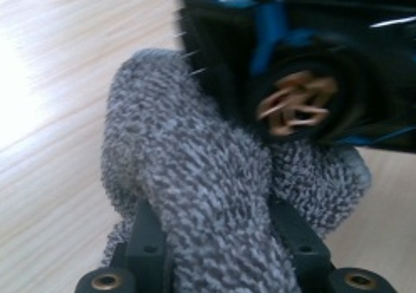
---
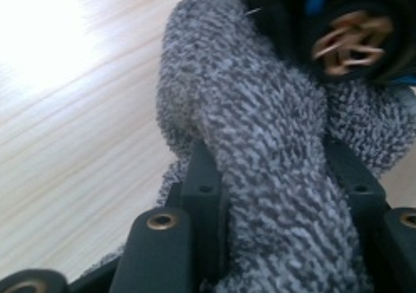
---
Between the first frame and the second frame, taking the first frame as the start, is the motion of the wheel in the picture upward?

Yes

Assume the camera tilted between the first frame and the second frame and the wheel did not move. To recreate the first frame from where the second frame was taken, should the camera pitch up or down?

Up

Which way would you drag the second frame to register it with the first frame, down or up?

Down

